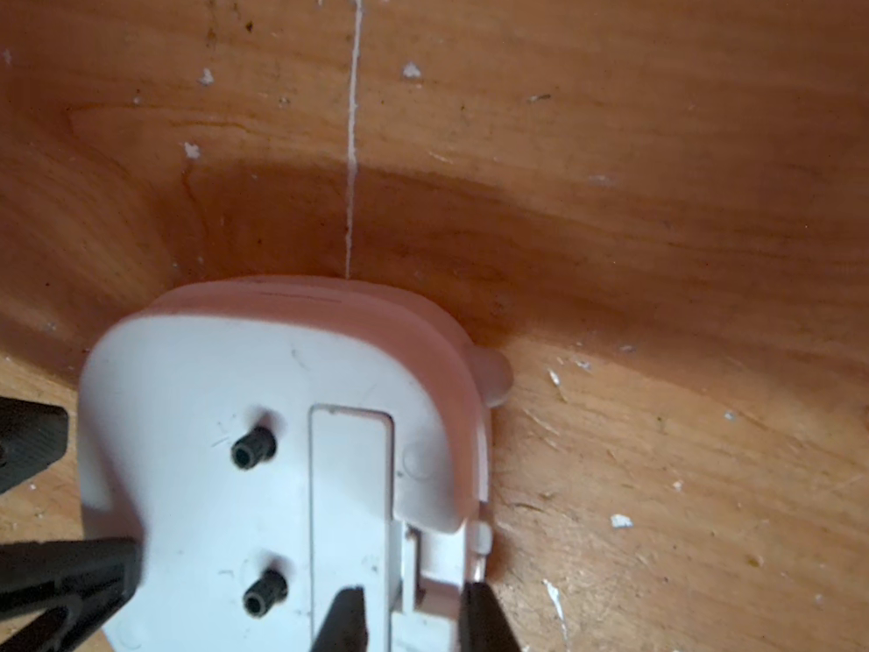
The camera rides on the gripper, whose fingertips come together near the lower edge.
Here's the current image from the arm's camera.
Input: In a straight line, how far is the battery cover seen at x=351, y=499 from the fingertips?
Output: 3 cm.
